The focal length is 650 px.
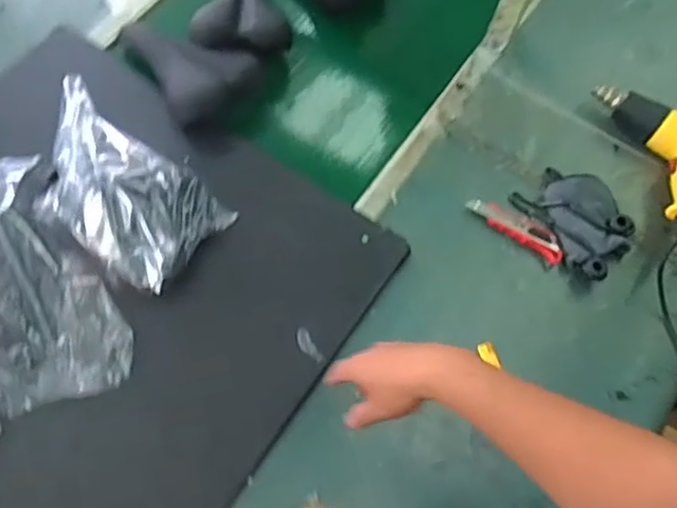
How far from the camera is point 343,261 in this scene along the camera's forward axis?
3.068 ft

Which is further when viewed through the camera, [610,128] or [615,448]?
[610,128]

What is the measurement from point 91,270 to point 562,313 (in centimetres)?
69.0

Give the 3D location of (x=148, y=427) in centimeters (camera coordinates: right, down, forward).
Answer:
(-25.0, 22.8, 85.4)

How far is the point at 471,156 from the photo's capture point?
1.078 m

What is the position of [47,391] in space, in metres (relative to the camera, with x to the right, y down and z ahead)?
(-0.368, 0.175, 0.823)

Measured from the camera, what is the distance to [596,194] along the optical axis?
1.023 metres

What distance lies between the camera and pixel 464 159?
1071 millimetres

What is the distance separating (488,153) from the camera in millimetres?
1084

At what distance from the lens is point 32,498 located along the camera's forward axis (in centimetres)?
80.3

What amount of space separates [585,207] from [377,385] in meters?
0.562

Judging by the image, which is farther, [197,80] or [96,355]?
[197,80]

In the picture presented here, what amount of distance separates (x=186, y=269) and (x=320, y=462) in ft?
1.063

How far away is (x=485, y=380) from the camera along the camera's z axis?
571mm

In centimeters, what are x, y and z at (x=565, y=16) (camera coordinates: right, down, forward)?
(43.0, -44.9, 123.1)

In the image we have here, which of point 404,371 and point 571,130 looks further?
point 571,130

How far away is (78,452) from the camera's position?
0.835m

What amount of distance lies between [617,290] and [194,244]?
64.3 centimetres

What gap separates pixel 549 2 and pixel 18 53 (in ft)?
3.176

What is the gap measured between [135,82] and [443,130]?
20.88 inches

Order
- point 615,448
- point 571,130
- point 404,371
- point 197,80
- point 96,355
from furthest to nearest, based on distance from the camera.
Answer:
1. point 571,130
2. point 197,80
3. point 96,355
4. point 404,371
5. point 615,448

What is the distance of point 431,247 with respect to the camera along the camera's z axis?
99.2 cm

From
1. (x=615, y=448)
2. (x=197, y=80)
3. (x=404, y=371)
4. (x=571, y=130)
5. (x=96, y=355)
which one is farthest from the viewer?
(x=571, y=130)
